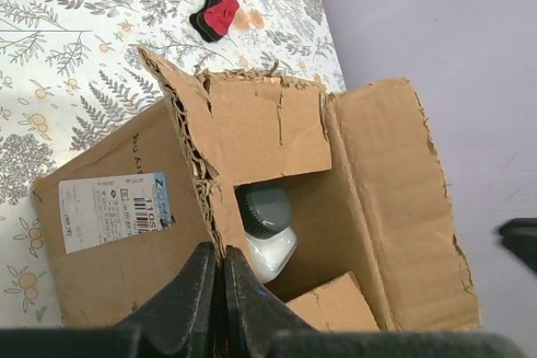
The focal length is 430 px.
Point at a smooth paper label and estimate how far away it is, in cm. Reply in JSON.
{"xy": [105, 210], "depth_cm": 23.6}
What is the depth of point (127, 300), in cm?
23.6
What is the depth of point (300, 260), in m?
0.28
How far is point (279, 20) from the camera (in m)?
0.64
